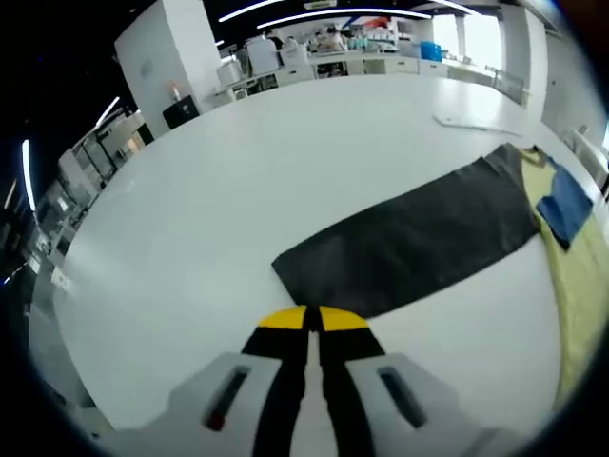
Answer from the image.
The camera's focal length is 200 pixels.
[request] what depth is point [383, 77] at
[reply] 62.4 cm
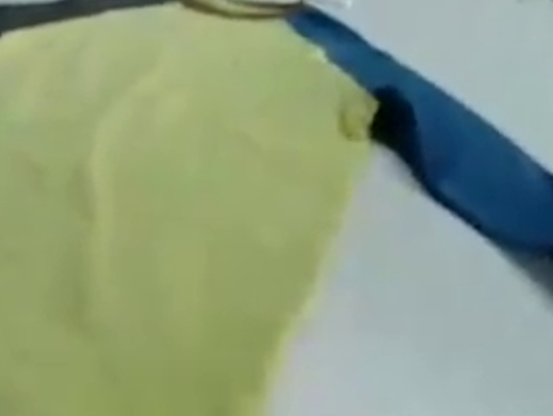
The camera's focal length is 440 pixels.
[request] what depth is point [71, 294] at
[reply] 16.6 cm
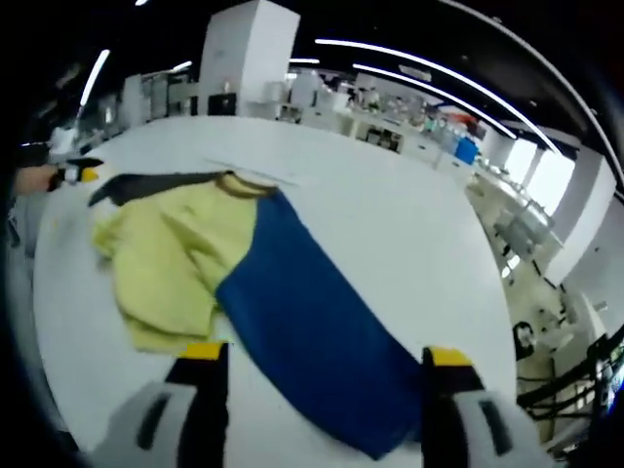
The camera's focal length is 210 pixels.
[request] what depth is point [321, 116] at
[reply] 192.2 cm
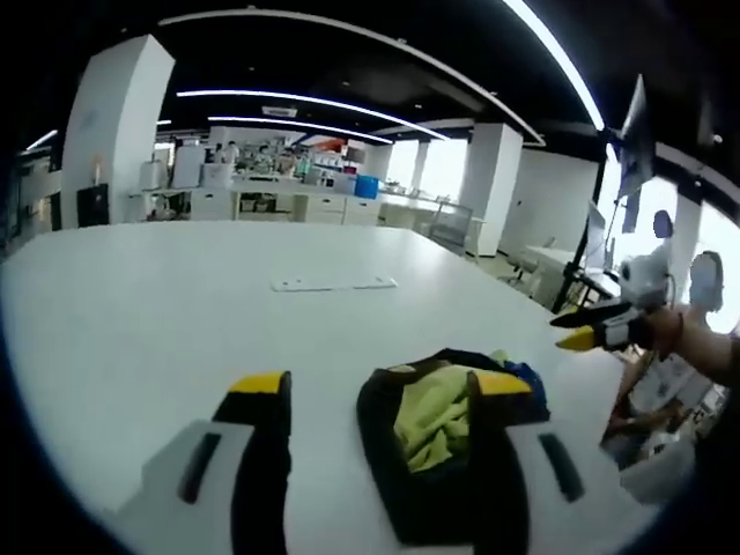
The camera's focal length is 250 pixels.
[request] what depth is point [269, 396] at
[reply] 8.0 cm
